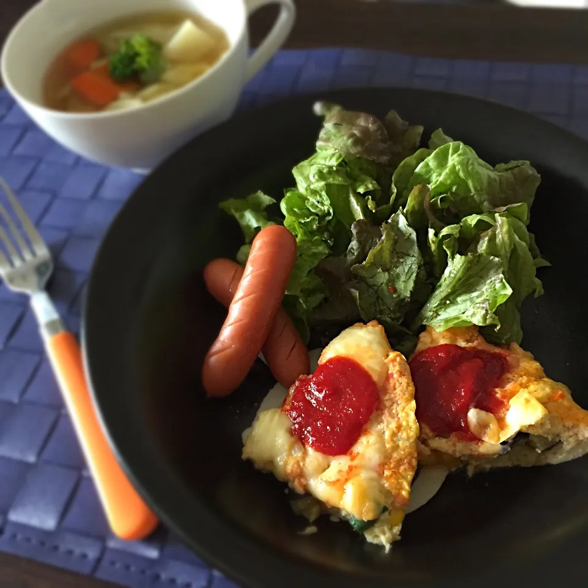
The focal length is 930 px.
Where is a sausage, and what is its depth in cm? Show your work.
Location: (251, 310)
Opposite edges: (215, 395), (284, 227)
Apparent size = sqrt((284 - 215)^2 + (395 - 227)^2) = 182 px
Physical size: about 8.3 cm
Distance from the camera = focal length * physical size / apparent size = 930 * 8.3 / 182 = 42.4 cm
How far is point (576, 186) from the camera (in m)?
0.454
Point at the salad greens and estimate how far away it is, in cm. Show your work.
Location: (402, 232)
Opposite edges: (223, 203), (546, 264)
Apparent size = sqrt((546 - 223)^2 + (264 - 203)^2) = 329 px
Physical size: about 15.9 cm
Distance from the camera = focal length * physical size / apparent size = 930 * 15.9 / 329 = 44.9 cm
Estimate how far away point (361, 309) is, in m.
0.447
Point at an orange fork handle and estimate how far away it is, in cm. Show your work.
Location: (97, 443)
Opposite edges: (52, 335), (135, 537)
Apparent size = sqrt((135 - 52)^2 + (537 - 335)^2) = 218 px
Physical size: about 9.7 cm
Distance from the camera = focal length * physical size / apparent size = 930 * 9.7 / 218 = 41.4 cm
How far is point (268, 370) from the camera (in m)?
0.451
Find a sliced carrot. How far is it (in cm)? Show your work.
Location: (95, 88)
Opposite edges: (73, 79), (117, 96)
Apparent size = sqrt((117 - 73)^2 + (96 - 79)^2) = 47 px
Physical size: about 2.7 cm
Distance from the camera = focal length * physical size / apparent size = 930 * 2.7 / 47 = 53.4 cm
